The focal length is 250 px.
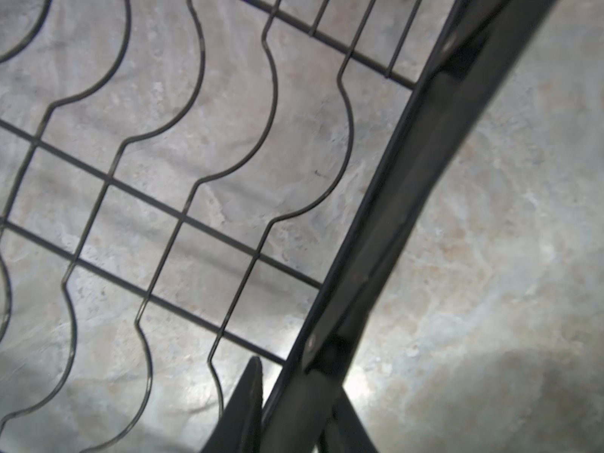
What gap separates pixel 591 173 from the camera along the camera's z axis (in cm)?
14.3

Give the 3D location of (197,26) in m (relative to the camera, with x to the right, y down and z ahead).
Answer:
(-0.055, -0.098, 0.132)

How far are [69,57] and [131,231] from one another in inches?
3.65

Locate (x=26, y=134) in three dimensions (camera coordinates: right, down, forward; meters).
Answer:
(-0.147, -0.046, 0.130)

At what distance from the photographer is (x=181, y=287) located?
0.136 metres

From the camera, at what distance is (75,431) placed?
13.4 centimetres

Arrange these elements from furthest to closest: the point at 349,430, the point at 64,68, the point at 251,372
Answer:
the point at 64,68 > the point at 251,372 > the point at 349,430

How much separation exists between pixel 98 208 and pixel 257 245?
0.284 feet

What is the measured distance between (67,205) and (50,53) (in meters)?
0.076

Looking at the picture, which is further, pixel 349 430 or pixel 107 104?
pixel 107 104

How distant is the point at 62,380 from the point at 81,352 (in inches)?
0.72

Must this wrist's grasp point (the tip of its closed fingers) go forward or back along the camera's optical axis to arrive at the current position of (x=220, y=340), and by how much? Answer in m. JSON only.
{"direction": "forward", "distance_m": 0.042}

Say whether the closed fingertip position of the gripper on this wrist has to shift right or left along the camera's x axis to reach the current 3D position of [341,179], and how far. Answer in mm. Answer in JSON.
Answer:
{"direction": "right", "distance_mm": 24}

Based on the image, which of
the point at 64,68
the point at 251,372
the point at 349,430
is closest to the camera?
the point at 349,430

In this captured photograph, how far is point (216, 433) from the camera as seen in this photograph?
6.1cm

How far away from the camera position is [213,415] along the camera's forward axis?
138 millimetres

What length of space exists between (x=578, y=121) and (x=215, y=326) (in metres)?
0.221

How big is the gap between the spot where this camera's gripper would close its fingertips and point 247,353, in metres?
0.053

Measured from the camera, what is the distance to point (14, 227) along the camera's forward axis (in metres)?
0.130

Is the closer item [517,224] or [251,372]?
[251,372]

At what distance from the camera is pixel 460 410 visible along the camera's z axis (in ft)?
0.471

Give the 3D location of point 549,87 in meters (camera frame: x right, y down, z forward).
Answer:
(0.132, -0.069, 0.141)

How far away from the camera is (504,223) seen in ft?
0.470

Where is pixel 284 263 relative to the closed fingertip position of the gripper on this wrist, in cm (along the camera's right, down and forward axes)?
(-0.7, -3.2, 4.3)

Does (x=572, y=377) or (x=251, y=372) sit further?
(x=572, y=377)

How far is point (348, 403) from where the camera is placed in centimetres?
6.6

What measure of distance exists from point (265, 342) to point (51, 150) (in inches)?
5.90
